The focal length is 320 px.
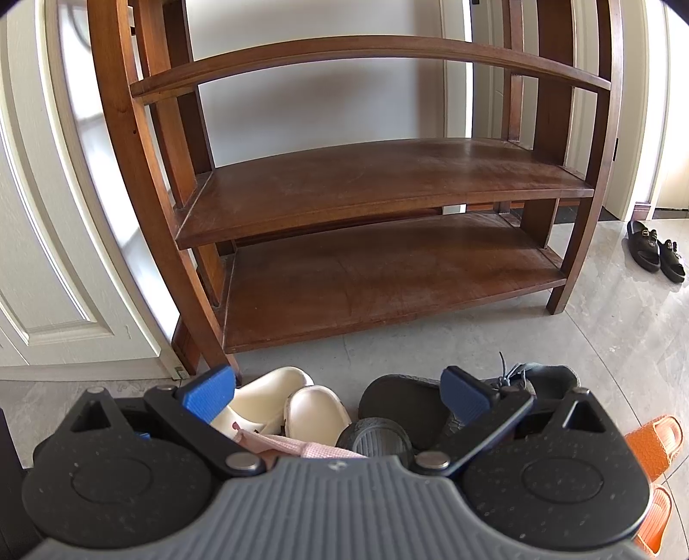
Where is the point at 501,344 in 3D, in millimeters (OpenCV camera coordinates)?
(286, 82, 548)

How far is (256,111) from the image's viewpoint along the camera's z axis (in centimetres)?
55.9

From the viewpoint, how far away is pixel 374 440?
11.78 inches

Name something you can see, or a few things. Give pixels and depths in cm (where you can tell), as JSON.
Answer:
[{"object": "cream slippers", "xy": [293, 405], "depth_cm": 40.3}, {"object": "white door", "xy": [43, 259]}]

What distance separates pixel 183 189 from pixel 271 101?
293 millimetres

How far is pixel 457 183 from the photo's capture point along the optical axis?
40.1 centimetres

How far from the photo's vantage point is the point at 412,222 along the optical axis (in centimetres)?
71.2

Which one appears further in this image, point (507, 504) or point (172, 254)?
point (172, 254)

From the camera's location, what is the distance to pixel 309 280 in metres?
0.565

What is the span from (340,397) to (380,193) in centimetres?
30.1

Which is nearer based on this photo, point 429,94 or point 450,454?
point 450,454

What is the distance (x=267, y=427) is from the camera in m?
0.393

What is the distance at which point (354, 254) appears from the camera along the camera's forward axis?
615 mm

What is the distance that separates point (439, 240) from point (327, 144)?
31.0cm

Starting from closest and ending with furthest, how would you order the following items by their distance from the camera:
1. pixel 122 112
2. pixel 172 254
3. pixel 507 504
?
1. pixel 507 504
2. pixel 122 112
3. pixel 172 254

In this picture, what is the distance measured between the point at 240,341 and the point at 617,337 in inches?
29.97

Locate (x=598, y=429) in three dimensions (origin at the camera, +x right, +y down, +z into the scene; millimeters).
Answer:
(68, 35, 63)

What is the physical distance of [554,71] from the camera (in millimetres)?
270
